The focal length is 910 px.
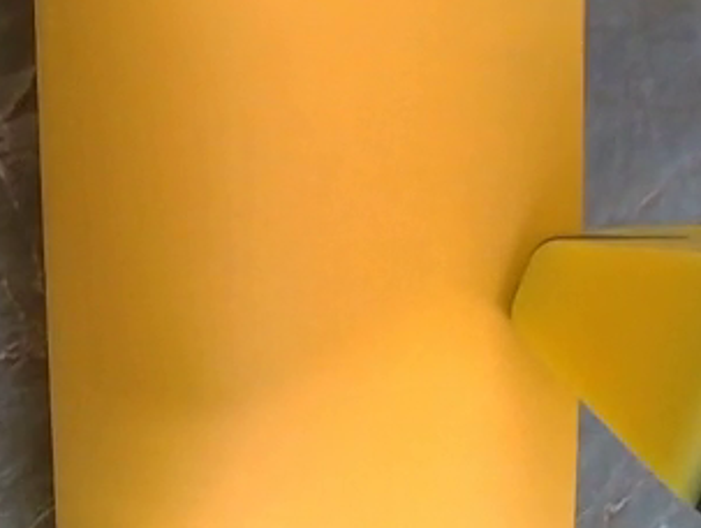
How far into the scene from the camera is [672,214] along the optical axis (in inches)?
11.41

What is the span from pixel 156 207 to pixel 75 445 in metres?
0.037

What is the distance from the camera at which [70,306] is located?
11.8cm

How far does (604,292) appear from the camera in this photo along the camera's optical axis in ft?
0.465

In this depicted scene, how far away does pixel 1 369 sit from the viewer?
125 mm

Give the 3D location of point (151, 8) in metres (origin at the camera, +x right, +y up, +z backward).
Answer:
(-0.024, 0.031, -0.109)

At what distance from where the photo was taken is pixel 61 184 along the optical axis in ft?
0.379

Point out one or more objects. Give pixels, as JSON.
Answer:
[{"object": "paper", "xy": [299, 147]}]

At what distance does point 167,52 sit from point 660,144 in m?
0.200

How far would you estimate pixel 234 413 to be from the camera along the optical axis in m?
0.119

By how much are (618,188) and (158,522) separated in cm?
18.1

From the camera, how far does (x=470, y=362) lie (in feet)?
0.496

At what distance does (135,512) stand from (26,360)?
2.8 centimetres

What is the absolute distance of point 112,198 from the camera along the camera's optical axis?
0.111 metres

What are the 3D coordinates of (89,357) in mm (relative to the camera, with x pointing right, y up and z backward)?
(-35, -13, -117)
